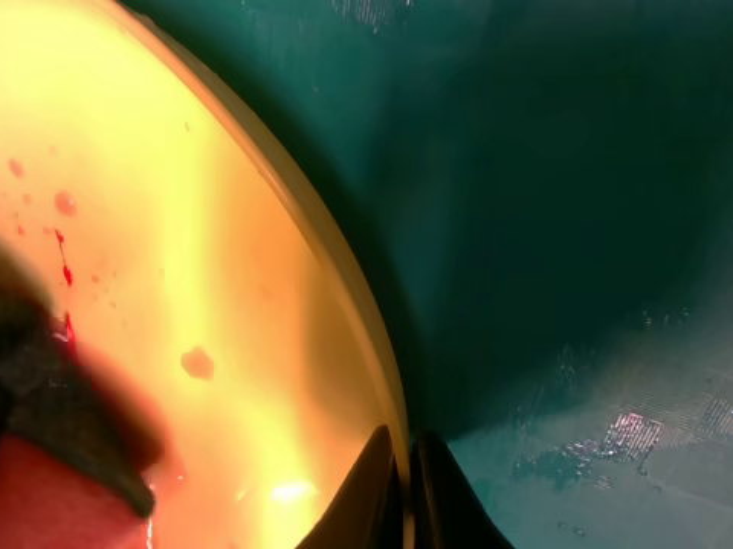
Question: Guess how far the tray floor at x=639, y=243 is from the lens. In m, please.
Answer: 0.071 m

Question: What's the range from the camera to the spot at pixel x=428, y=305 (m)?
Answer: 0.088 m

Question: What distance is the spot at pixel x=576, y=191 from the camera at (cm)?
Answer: 7.2 cm

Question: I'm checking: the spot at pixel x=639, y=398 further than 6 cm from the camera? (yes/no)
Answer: yes

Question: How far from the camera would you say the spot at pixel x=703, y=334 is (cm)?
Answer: 7.3 cm

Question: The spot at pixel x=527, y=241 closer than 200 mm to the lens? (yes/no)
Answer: yes

